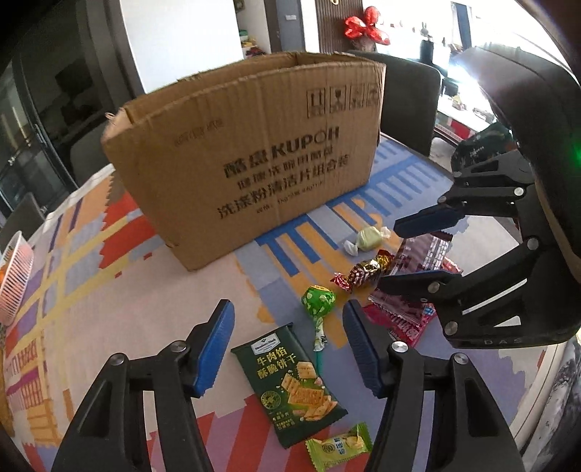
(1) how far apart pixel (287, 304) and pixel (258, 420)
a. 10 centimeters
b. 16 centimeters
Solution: a
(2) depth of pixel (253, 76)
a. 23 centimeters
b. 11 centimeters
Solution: b
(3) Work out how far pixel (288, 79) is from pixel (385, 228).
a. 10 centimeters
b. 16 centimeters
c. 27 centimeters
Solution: b
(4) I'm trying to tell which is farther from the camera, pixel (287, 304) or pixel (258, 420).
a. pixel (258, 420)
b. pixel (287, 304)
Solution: b
